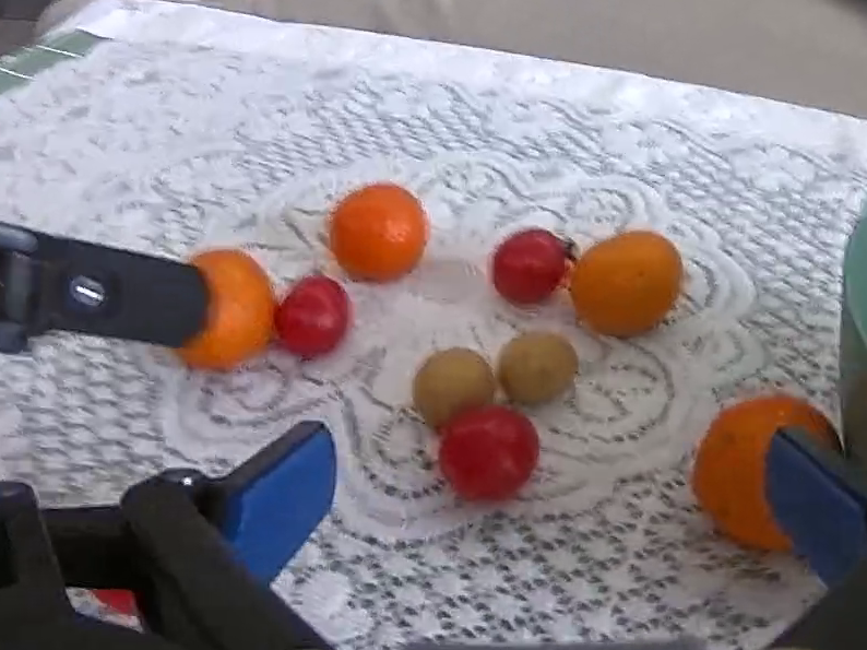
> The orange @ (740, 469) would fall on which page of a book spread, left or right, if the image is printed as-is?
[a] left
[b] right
[b]
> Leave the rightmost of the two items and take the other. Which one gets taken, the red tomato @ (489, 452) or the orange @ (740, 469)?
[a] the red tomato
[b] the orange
[a]
